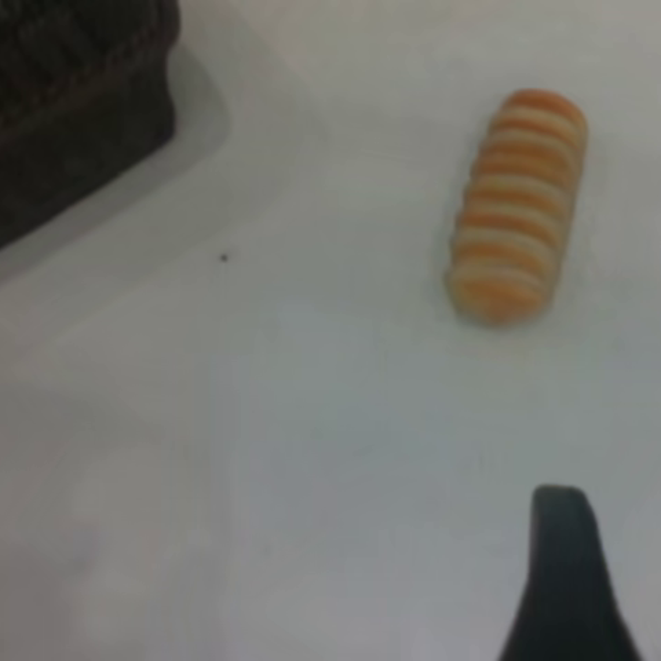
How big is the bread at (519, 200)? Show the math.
True size ≈ 14.2 cm
Edge pixels: (489, 324), (547, 91)
Size in the image = sqrt((547 - 489)^2 + (324 - 91)^2) = 240 px
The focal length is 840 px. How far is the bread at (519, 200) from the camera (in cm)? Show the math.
Distance = focal length * true size / size in the image = 840 * 14.2 / 240 = 49.7 cm
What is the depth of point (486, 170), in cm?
48.1
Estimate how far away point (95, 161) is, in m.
0.50
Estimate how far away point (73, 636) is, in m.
0.42
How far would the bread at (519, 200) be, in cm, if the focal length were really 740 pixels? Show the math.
Distance = focal length * true size / size in the image = 740 * 14.2 / 240 = 43.8 cm
